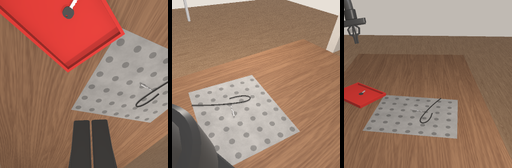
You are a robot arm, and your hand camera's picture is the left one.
<question>Depth comparison between the tray at (48, 21) and the spot at (98, 110): which is farther? Use a full sentence.</question>
<answer>Checking the tray at (48, 21) against the spot at (98, 110), the farther from the camera turns out to be the spot at (98, 110).</answer>
<question>Depth comparison between the spot at (96, 45) and the key at (70, 9): which is farther? Use a full sentence.</question>
<answer>Checking the spot at (96, 45) against the key at (70, 9), the farther from the camera turns out to be the spot at (96, 45).</answer>
<question>Depth comparison between the spot at (36, 35) and the spot at (9, 75): which is farther? Use a full sentence.</question>
<answer>Checking the spot at (36, 35) against the spot at (9, 75), the farther from the camera turns out to be the spot at (9, 75).</answer>
<question>Depth comparison between the spot at (107, 102) and the spot at (36, 49): which is farther? Use a full sentence.</question>
<answer>Checking the spot at (107, 102) against the spot at (36, 49), the farther from the camera turns out to be the spot at (107, 102).</answer>
<question>Next, the distance between the spot at (96, 45) and the tray at (48, 21). Answer in centimetres. Reply in plain English.</question>
<answer>Straight-line distance, the spot at (96, 45) to the tray at (48, 21): 12.4 cm.</answer>
<question>What's the depth of the spot at (62, 18) in this frame? Answer in centimetres. Use a full sentence.</question>
<answer>The distance from the camera to the spot at (62, 18) is 30.4 cm.</answer>
<question>Tell me the distance between the spot at (36, 35) and the key at (70, 9). Answer in centimetres. Use a full sentence.</question>
<answer>The distance of the spot at (36, 35) from the key at (70, 9) is about 9.4 cm.</answer>
<question>The spot at (62, 18) is how far from the spot at (9, 75)? Answer in centimetres. Use a full sentence.</question>
<answer>The direct distance between the spot at (9, 75) and the spot at (62, 18) works out to 21.7 cm.</answer>
